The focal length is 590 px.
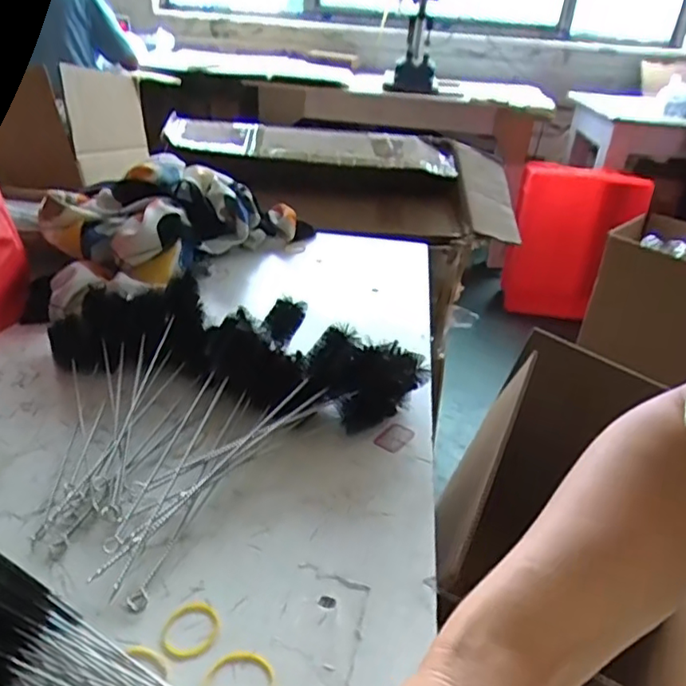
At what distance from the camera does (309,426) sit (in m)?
0.513

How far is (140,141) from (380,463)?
3.954 feet

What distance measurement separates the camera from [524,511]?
1.224 meters

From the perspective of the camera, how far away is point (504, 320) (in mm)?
2400

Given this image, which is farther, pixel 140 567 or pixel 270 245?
pixel 270 245

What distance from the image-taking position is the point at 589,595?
9.58 inches

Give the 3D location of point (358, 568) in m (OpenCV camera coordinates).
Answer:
(0.010, 0.151, 0.394)

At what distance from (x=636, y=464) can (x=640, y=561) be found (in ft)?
0.148

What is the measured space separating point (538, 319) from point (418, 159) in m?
1.671

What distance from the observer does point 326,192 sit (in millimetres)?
1153

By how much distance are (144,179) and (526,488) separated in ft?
3.040

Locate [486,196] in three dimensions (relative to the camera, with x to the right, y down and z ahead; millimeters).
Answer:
(295, -302, 1215)

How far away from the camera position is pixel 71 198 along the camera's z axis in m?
0.741

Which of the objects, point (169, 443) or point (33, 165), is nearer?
point (169, 443)

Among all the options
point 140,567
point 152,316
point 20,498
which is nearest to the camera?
point 140,567

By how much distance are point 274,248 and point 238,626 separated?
616 millimetres

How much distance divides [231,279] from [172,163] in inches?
9.27

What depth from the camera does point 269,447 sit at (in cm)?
48.5

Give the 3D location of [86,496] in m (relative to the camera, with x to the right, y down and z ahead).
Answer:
(-0.187, 0.112, 0.428)

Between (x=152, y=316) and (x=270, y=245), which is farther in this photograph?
(x=270, y=245)

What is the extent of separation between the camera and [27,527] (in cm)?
41.2

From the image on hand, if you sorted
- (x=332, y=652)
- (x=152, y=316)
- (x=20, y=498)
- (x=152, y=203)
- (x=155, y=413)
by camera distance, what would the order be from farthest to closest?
1. (x=152, y=203)
2. (x=152, y=316)
3. (x=155, y=413)
4. (x=20, y=498)
5. (x=332, y=652)

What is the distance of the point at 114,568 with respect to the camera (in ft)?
1.242
